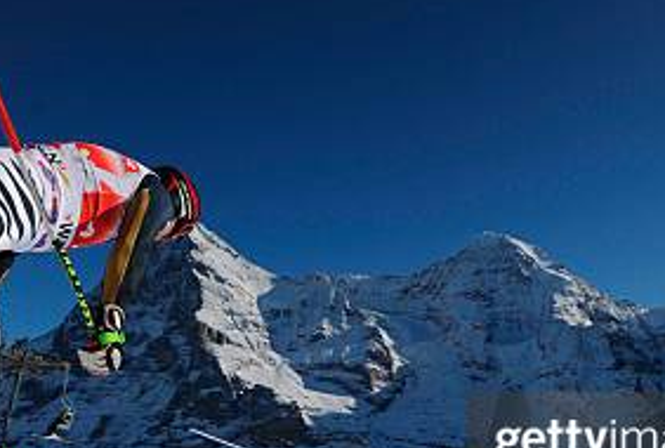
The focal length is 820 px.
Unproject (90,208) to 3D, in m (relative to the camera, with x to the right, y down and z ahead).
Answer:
(-1.01, -0.06, 3.45)

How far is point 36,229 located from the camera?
317 cm

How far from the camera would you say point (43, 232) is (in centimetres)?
324

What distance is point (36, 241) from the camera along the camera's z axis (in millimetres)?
3259

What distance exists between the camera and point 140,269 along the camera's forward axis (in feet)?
11.7

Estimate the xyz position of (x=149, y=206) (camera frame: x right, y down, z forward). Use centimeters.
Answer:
(-80, -7, 361)

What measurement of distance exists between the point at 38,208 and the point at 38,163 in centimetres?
20

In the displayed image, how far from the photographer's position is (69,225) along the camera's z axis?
132 inches

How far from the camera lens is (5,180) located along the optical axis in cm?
296

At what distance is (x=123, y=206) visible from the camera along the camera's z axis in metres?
3.58

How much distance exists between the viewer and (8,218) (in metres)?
2.93

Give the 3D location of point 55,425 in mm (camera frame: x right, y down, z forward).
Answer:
(-1352, 984, 3895)

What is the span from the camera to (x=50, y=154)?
3.33 metres
